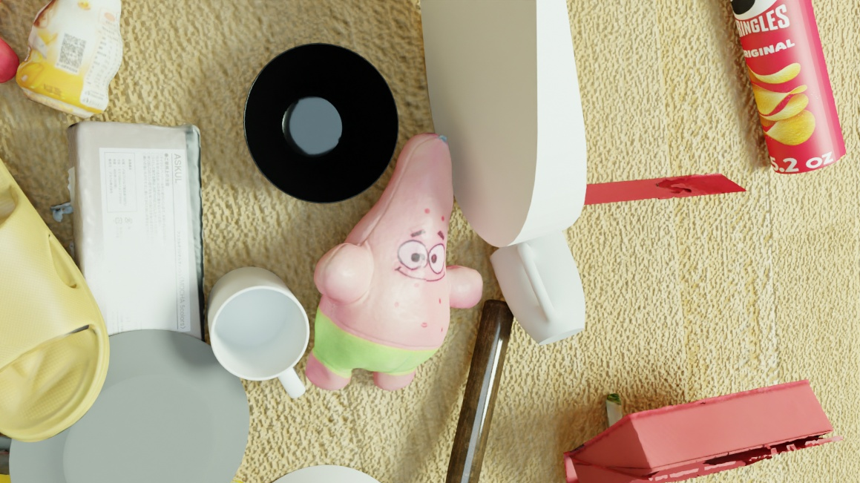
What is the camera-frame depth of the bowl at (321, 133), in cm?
56.1
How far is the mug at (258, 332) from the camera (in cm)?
55.9
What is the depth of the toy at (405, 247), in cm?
57.6
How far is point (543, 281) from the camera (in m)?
0.568
